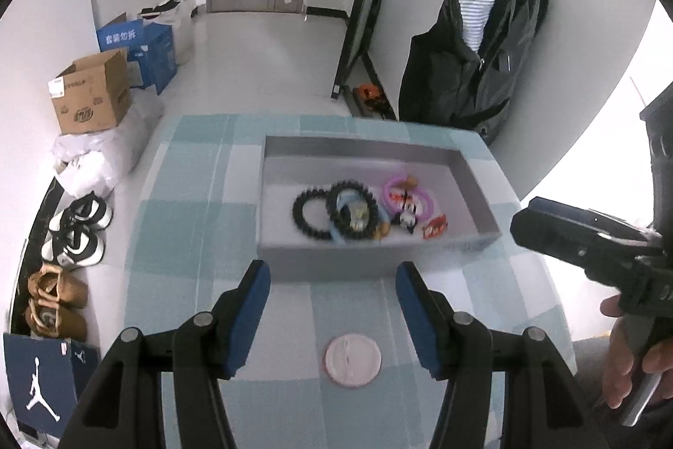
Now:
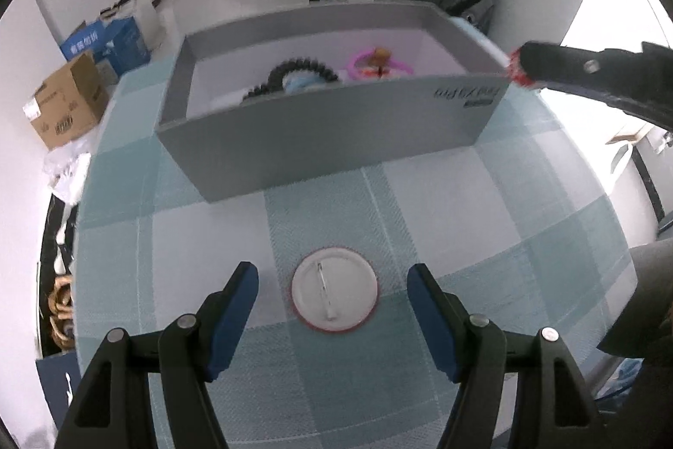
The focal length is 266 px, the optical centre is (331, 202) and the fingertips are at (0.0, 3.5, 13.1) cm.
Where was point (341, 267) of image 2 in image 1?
[359, 346]
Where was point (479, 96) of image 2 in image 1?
[479, 243]
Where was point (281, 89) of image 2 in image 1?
[335, 206]
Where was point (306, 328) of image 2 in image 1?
[331, 383]
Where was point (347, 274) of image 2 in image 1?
[363, 351]
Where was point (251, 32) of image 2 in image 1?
[316, 143]
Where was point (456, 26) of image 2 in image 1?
[473, 176]
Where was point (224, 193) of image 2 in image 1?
[279, 280]
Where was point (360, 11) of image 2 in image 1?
[405, 148]
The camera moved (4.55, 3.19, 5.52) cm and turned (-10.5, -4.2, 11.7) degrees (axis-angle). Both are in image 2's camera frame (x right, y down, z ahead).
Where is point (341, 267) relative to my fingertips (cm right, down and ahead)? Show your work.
Match in image 1: (359, 346)
Lens distortion: too large to triangulate
Depth by eye: about 12.4 cm
Right of the camera = (x - centre x) * depth / focal length = (341 - 331) * 12.4 / 266 = 0.5 cm
Down from the camera = (y - centre y) * depth / focal length = (267 - 202) * 12.4 / 266 = 3.0 cm
From the fingertips = (right, down, depth) - fingertips = (0.5, 3.0, 12.4) - (0.0, 3.5, 13.1) = (0.5, -0.5, -0.7) cm
Between the fingers? yes
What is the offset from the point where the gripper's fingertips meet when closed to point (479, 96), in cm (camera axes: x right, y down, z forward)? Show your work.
Match in image 1: (479, 243)
Lens distortion: too large to triangulate
Depth by eye: about 11.6 cm
Right of the camera: about 7.8 cm
Down from the camera: about -5.5 cm
From the fingertips = (right, down, depth) - fingertips = (7.8, -5.5, 11.6) - (0.0, 3.5, 13.1) = (7.8, -9.0, -1.5) cm
Between the fingers? no
